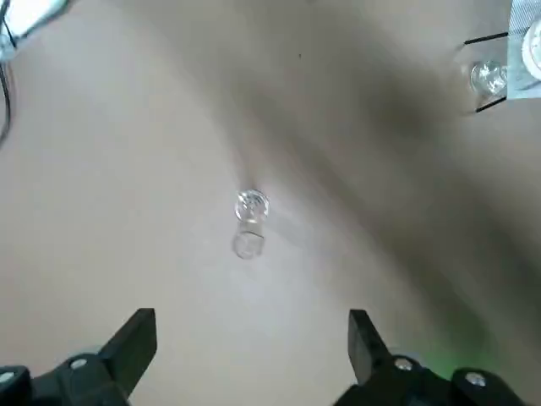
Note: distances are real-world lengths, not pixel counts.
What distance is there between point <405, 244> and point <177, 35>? 52.8 centimeters
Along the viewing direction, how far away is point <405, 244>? Point <405, 244> sits about 59.7 centimeters away.
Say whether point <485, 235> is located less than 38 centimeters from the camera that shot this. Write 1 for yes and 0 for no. 0
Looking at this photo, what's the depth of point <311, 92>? Maybe 54.6 centimeters.
